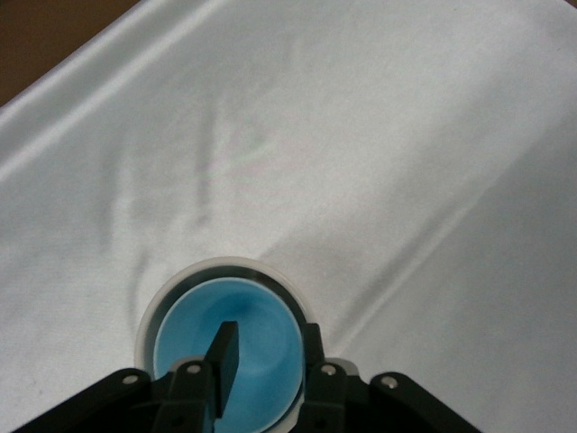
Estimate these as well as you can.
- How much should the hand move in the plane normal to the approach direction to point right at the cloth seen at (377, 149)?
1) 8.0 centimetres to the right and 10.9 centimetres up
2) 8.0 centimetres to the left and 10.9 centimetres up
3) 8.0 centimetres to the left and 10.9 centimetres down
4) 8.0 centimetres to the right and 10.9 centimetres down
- 1)
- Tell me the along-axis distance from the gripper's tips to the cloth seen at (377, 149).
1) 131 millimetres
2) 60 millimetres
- 1)
